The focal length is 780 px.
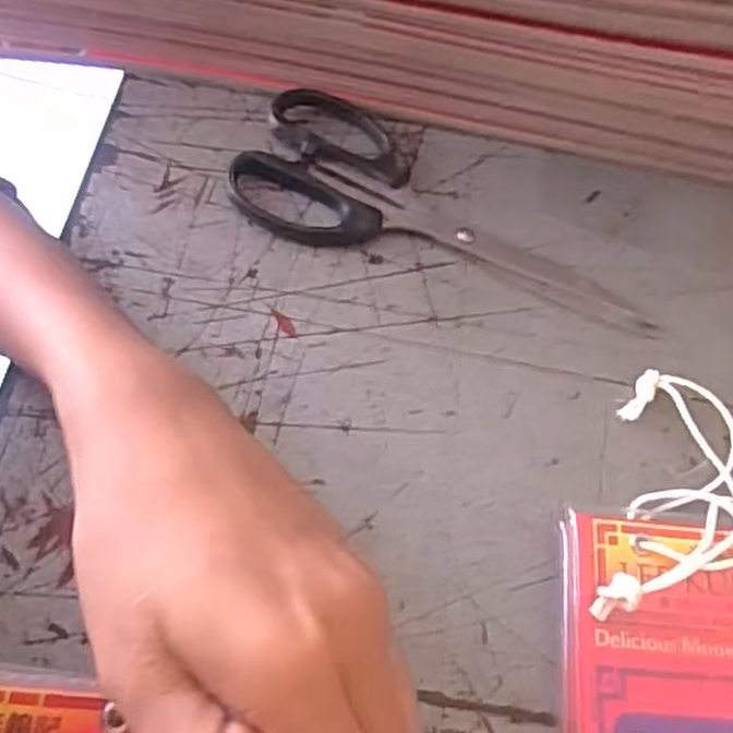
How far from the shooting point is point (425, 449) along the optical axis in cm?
30.8

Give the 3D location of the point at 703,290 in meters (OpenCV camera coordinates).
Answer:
(0.155, -0.035, 0.359)

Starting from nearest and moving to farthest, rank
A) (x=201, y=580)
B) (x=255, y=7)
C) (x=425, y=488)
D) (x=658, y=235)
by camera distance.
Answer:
(x=201, y=580), (x=425, y=488), (x=255, y=7), (x=658, y=235)

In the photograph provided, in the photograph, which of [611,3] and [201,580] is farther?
[611,3]

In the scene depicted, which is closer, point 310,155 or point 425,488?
point 425,488

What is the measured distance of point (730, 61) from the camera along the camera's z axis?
0.328 m

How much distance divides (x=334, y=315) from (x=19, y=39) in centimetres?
20.5

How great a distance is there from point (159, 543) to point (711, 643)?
0.660 feet

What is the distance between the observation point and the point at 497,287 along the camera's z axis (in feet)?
1.129

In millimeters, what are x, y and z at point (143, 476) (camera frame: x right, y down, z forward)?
(-54, 26, 187)

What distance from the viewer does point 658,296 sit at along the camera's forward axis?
0.354 meters

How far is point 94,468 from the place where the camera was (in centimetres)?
19.2

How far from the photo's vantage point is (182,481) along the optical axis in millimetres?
187

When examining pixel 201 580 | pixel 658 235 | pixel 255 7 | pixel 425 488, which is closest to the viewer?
pixel 201 580

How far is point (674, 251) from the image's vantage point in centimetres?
36.8

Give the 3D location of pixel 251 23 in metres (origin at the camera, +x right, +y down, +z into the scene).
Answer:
(-0.051, -0.152, 0.345)

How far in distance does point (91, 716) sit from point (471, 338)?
0.202 metres

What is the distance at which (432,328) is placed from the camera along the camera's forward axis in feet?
1.092

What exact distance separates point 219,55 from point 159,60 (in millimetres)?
29

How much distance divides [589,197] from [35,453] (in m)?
0.269

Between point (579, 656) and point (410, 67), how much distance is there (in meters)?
0.256

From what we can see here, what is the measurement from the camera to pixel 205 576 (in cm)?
17.1

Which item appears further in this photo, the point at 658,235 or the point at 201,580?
the point at 658,235
